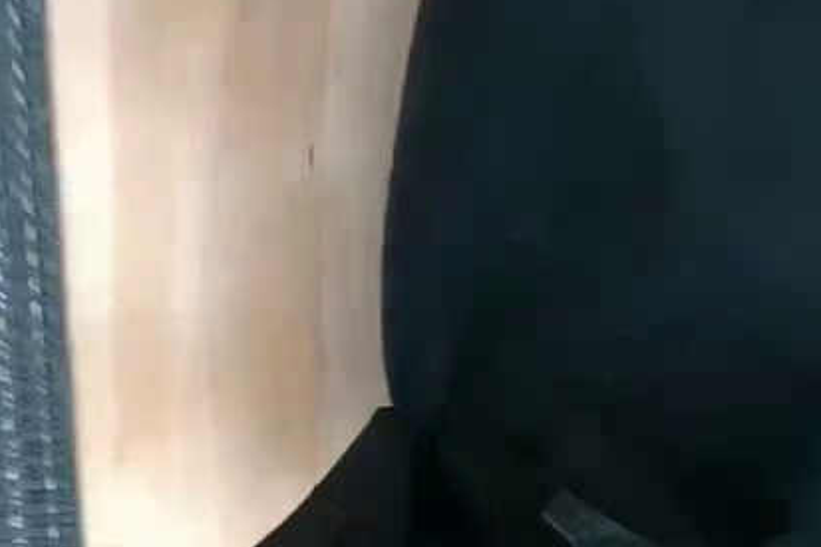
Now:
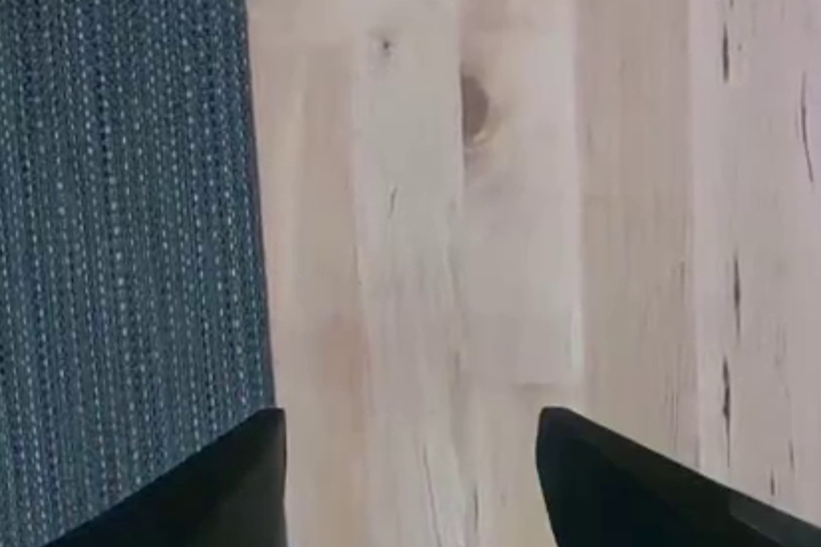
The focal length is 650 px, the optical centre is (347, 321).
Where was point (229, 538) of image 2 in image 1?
on the gripper
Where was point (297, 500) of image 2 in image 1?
out of view
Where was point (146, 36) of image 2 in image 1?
out of view
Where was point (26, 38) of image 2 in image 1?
out of view
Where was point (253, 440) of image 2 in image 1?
on the gripper
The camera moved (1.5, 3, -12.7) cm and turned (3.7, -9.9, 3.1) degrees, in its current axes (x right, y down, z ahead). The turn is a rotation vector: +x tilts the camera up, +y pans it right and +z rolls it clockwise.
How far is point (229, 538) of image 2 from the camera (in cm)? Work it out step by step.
In image 1: it moves with the camera, so can't triangulate
Depth by eye ≈ 7.2 cm
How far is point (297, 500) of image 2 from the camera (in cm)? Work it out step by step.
In image 1: out of view, so can't triangulate
Depth by eye ≈ 27.0 cm
